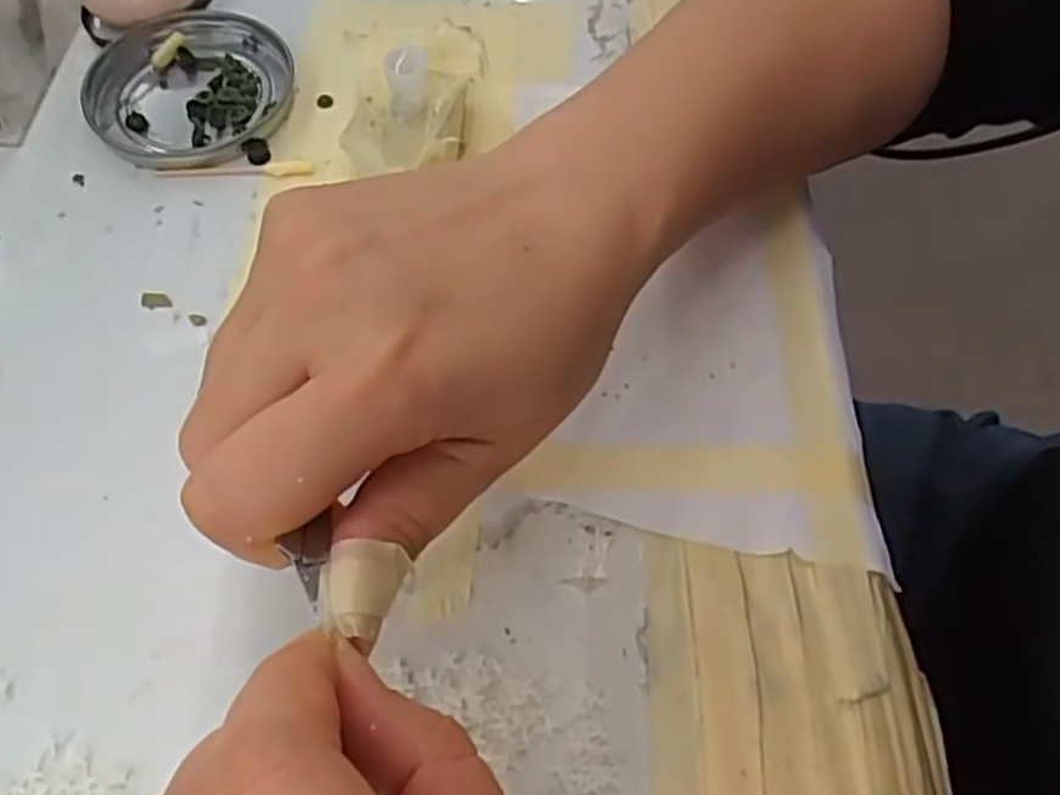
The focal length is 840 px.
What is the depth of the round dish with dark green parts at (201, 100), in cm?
32.7
